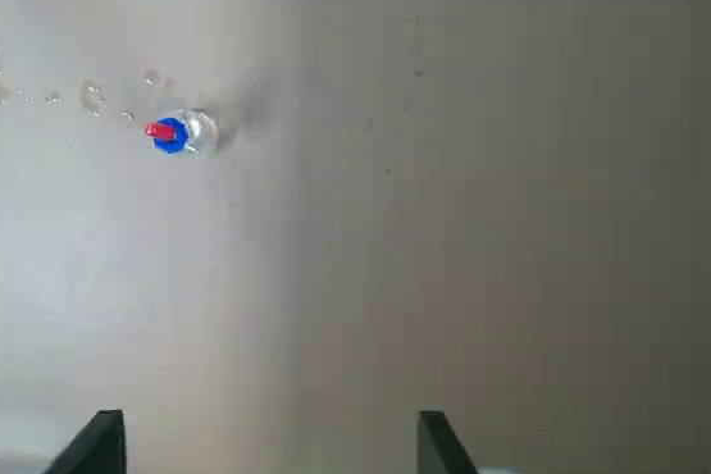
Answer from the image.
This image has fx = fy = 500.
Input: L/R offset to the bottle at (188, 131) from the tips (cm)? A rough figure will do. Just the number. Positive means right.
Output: -11
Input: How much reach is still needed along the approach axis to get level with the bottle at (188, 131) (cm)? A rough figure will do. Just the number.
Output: 38
